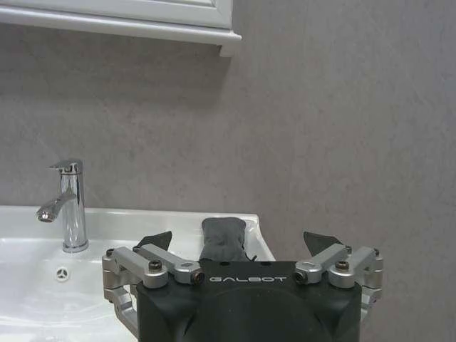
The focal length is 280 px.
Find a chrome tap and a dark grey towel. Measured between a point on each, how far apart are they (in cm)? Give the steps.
Chrome tap: at (68, 202), depth ≈ 54.4 cm
Dark grey towel: at (224, 231), depth ≈ 57.1 cm
Offset in the image plane ≈ 31.3 cm
Depth offset = 57.1 − 54.4 = 2.7 cm
Distance = √(offset in the image plane² + depth offset²) = √(31.3² + 2.7²) = 31.4 cm
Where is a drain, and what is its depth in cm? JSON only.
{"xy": [62, 273], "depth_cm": 52.9}
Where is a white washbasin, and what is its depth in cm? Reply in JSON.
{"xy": [53, 302], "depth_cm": 52.1}
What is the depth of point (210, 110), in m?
0.628
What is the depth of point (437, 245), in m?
0.750
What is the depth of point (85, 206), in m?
0.637
